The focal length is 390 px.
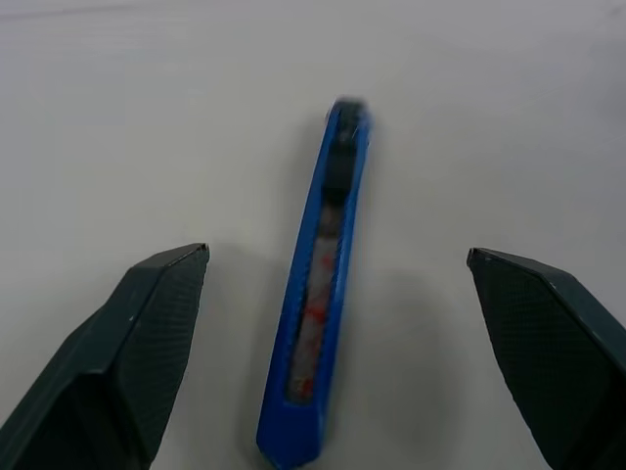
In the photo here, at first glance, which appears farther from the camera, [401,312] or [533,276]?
[401,312]

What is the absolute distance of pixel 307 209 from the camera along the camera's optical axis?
0.403 ft

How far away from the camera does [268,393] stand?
8.7 centimetres

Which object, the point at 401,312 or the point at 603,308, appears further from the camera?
the point at 401,312

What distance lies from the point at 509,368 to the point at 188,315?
0.070m

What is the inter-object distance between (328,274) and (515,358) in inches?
1.99

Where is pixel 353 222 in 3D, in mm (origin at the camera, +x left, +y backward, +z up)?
(-13, -122, 4)

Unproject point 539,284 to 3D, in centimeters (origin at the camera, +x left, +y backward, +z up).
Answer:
(-4.2, -7.1, -0.9)

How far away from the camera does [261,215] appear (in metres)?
0.123

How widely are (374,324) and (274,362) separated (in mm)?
29

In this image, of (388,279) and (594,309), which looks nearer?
(594,309)

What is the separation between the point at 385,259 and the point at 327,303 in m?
0.024

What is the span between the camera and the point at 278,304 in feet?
0.346

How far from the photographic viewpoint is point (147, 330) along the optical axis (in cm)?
6.5

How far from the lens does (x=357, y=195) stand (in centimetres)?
13.1

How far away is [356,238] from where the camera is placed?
12.0 centimetres

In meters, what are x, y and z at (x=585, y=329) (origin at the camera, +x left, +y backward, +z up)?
(-0.044, -0.061, -0.015)

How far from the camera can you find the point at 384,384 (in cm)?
9.5

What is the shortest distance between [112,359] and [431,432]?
7.0 centimetres

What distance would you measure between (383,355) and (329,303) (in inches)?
0.77

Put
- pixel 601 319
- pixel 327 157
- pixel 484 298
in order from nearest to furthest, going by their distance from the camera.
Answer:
pixel 601 319 → pixel 484 298 → pixel 327 157

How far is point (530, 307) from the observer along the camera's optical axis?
0.073 metres

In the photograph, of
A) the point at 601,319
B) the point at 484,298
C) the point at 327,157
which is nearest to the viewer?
the point at 601,319
